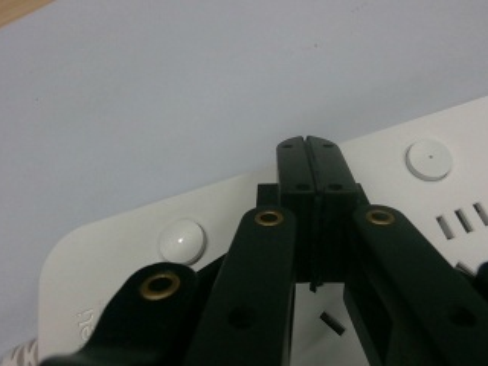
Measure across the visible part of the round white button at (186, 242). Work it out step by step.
Actual size ≈ 1.5 cm
Edge pixels: (159, 242), (206, 242)
Size in the image = 206 − 159 = 47 px
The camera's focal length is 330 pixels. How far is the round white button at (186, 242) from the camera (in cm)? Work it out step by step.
Depth = focal length × actual size ÷ size in the image = 330 × 1.5 ÷ 47 = 10.5 cm
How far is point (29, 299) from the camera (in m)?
0.132
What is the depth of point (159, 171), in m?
0.153
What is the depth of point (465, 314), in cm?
5.3
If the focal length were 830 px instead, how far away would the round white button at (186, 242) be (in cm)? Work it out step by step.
Depth = focal length × actual size ÷ size in the image = 830 × 1.5 ÷ 47 = 26.5 cm
